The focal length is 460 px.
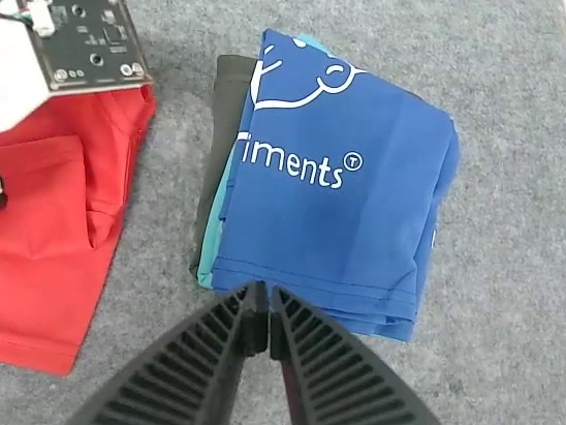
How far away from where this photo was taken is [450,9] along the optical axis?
0.433 meters

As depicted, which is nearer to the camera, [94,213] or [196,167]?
[94,213]

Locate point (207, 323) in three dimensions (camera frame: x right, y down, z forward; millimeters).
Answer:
(-19, 27, 116)

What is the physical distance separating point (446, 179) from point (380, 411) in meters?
0.253

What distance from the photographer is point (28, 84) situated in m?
0.168

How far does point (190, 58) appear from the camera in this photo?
336 mm

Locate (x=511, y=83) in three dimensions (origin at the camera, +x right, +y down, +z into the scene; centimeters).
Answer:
(21.8, -12.3, 44.1)

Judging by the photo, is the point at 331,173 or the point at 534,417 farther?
the point at 534,417

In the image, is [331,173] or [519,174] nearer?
[331,173]

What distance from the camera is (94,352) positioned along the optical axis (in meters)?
0.281

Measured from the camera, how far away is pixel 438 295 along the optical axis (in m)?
0.369

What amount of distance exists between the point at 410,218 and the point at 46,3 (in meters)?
0.222

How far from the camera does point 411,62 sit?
405 millimetres

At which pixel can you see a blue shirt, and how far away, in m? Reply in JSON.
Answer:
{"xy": [341, 188], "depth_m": 0.288}

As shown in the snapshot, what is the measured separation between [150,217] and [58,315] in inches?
3.08

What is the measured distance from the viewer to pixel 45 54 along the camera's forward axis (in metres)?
0.165

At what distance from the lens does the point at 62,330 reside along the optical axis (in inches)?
10.81

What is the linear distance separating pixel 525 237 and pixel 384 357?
0.178 metres
